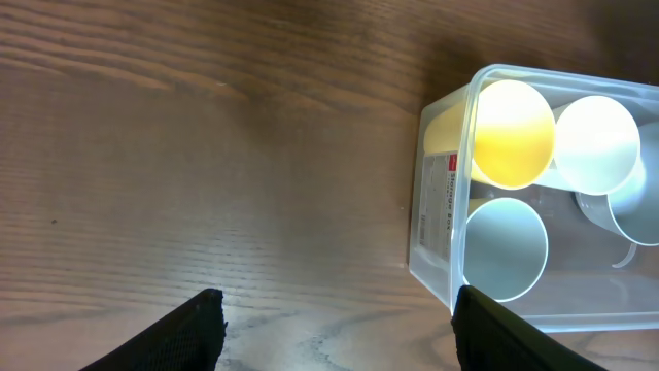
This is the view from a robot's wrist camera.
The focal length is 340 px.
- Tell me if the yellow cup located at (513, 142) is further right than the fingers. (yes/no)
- Yes
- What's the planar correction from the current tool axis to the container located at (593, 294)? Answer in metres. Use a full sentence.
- The in-plane displacement from the gripper axis to the container located at (593, 294) amounts to 0.294m to the right and 0.199m down.
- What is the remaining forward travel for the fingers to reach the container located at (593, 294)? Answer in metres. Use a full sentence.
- Projected onto the approach axis, the distance from the fingertips to the container located at (593, 294) comes to 0.218m.
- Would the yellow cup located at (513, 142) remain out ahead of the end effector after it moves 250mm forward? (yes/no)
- No
